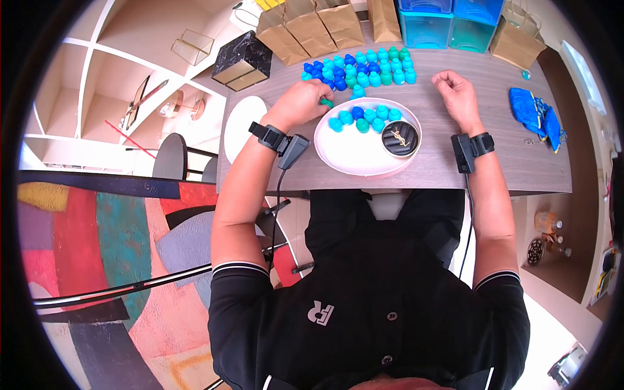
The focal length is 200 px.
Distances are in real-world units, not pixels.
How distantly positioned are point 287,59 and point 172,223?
671 mm

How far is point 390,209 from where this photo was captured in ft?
1.952

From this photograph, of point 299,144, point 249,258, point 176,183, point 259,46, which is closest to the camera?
point 249,258

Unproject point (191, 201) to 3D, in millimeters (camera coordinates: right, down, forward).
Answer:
(-548, -4, 712)

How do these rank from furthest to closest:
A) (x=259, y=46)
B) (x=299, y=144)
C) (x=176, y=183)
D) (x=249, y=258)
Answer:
(x=176, y=183), (x=259, y=46), (x=299, y=144), (x=249, y=258)

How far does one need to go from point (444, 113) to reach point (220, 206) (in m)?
0.482

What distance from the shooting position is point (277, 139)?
1.065 ft

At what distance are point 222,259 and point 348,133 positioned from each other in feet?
1.132

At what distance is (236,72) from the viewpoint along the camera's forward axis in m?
0.434

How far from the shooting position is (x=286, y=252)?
3.687ft

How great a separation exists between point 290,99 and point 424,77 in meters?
0.302

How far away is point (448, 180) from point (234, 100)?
636 mm

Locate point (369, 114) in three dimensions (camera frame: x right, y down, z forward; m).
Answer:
(0.092, -0.172, 0.357)

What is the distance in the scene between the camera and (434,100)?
0.341 meters

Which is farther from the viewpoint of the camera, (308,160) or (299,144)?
(308,160)

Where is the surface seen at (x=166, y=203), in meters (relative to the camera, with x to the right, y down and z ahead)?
(-0.589, 0.003, 0.590)

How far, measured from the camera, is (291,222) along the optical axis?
1204mm

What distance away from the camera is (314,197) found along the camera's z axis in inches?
24.50

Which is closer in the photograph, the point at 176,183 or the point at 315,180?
the point at 315,180

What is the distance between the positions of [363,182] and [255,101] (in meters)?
0.353

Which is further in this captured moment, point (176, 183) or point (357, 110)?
point (176, 183)

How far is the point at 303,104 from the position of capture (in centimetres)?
32.2

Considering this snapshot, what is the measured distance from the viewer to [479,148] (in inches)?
10.37
